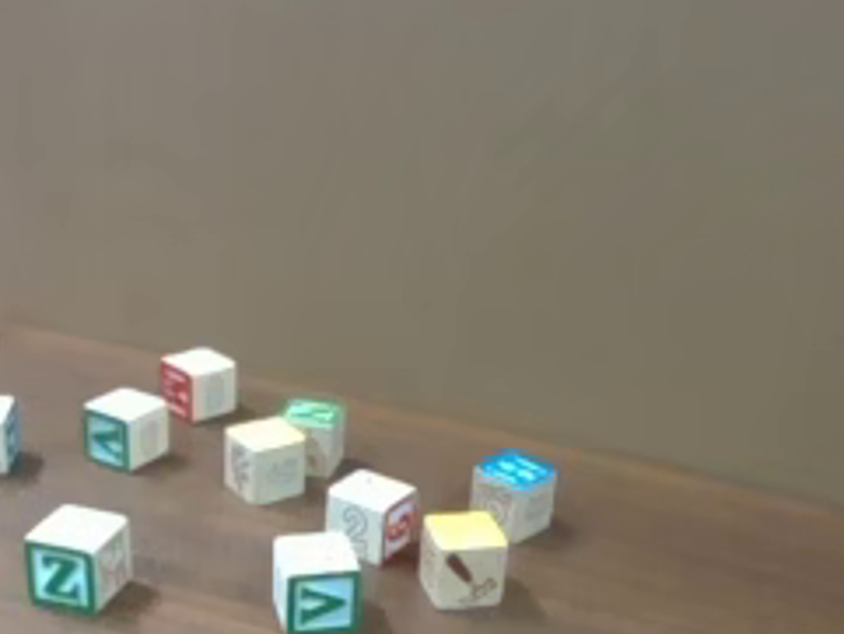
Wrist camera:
Q: Pushing the cream cube at (82, 537) over toward the neighbour cube at (369, 499): right or left, camera view?
A: Right.
Q: After the wrist spins the camera 360 degrees about its viewing axis, where does the cream cube at (82, 537) appear, right or left?
A: Left.
